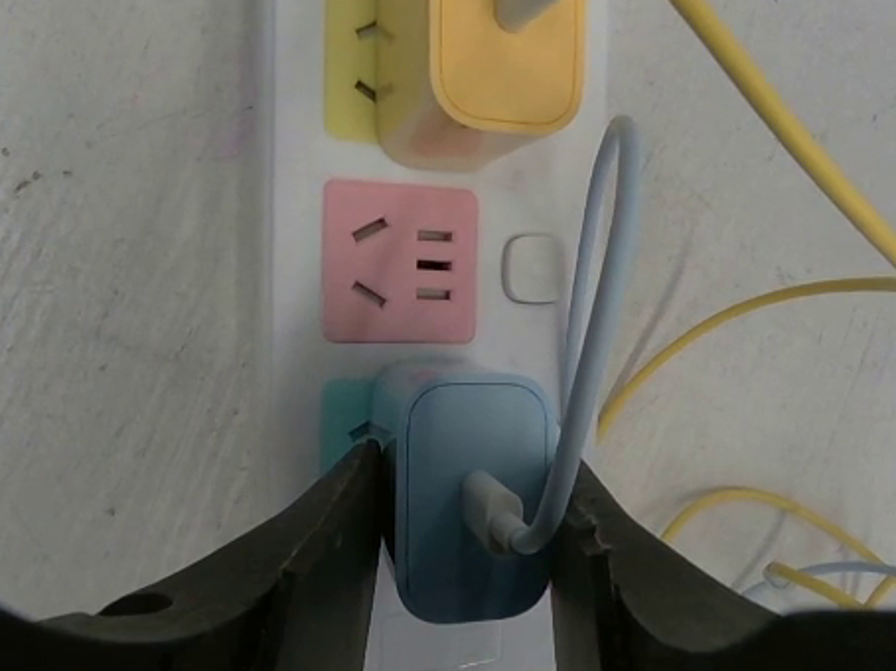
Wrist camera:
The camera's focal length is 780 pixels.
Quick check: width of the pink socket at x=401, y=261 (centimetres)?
Approximately 3 centimetres

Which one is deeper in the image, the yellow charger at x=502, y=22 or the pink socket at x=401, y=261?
The pink socket

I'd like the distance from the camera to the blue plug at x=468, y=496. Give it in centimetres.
Approximately 13 centimetres

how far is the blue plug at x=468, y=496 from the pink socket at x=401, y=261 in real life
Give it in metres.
Approximately 0.06 metres

